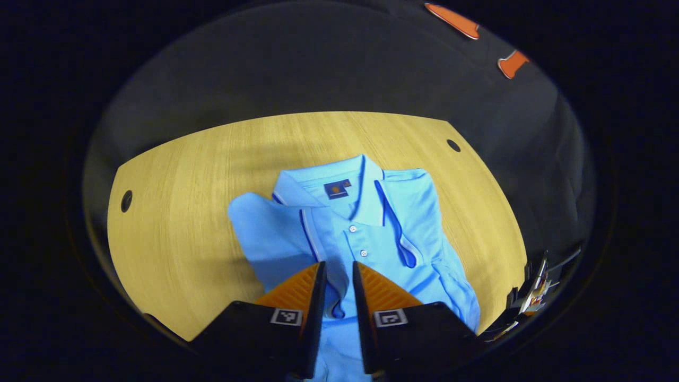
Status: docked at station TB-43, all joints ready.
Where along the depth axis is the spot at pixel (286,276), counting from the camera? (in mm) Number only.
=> 162
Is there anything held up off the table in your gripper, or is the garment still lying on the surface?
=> The garment is still lying on the table, with your gripper's fingers over it.
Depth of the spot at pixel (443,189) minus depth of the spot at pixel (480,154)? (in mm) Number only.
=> -209
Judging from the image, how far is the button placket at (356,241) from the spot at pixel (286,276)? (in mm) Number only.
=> 99
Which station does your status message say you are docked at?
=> Station TB-43
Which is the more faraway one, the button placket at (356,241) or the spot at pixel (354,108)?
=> spot at pixel (354,108)
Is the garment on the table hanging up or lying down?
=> It is lying down on the table.
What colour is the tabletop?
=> The tabletop is a pale yellowish wood colour.
